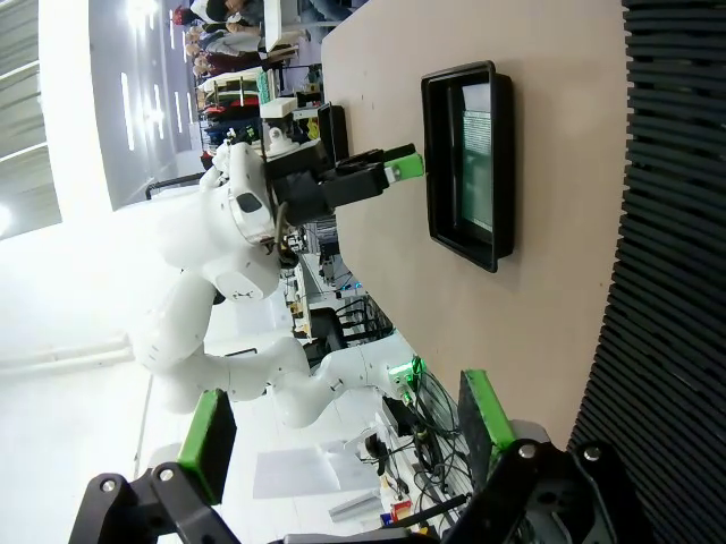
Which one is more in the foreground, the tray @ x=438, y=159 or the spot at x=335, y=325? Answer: the tray @ x=438, y=159
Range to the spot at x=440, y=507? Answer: 2.6 feet
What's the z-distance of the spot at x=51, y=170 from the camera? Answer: 10.6 feet
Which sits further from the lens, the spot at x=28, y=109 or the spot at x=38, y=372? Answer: the spot at x=38, y=372
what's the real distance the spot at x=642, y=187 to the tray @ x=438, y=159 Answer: 0.9 feet
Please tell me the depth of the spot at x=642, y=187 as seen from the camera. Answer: 0.6 feet
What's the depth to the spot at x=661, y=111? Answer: 0.6 feet
